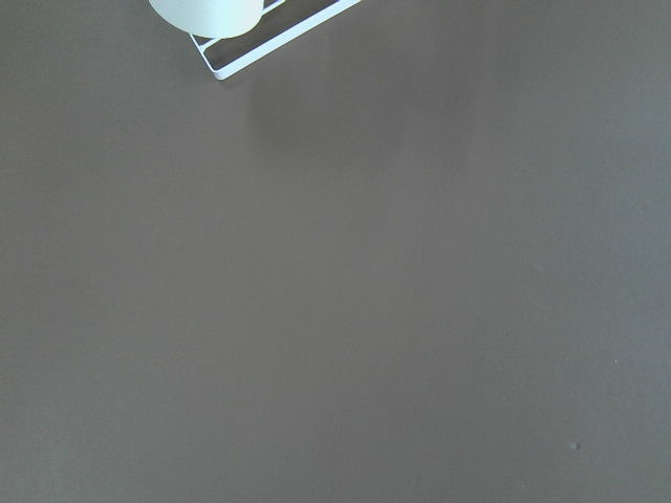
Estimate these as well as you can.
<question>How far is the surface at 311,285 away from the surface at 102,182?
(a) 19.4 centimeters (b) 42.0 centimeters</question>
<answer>a</answer>
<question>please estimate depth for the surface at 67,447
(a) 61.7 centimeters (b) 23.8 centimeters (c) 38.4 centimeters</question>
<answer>c</answer>
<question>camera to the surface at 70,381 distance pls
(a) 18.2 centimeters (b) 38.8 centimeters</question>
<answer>b</answer>
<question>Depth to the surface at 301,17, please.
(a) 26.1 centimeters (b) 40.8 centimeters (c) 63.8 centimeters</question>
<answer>b</answer>
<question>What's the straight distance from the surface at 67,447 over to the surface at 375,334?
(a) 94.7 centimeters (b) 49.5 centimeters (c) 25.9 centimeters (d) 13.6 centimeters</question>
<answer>c</answer>
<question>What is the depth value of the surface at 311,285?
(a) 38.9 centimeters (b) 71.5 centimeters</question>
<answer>a</answer>
